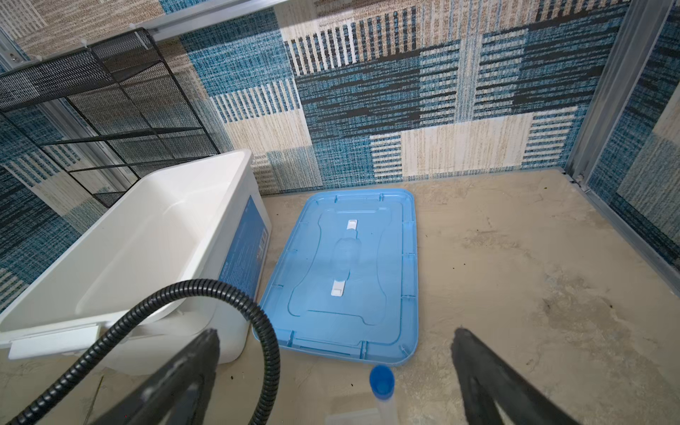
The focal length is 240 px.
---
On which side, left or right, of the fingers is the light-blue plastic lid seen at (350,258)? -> right
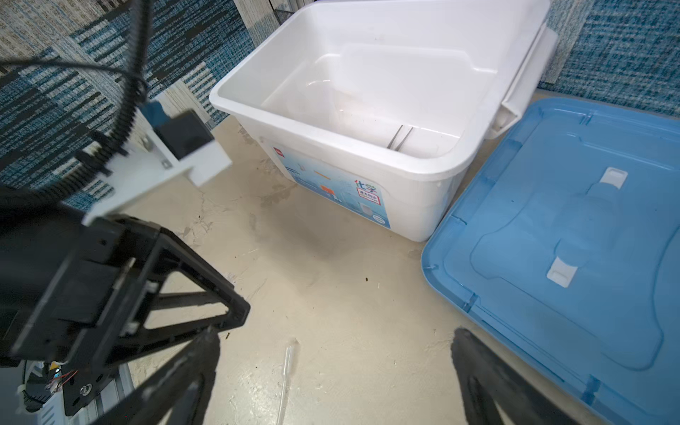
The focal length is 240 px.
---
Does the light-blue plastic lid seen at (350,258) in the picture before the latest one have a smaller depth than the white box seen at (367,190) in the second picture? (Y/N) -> N
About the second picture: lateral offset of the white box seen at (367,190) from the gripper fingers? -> 38 millimetres right
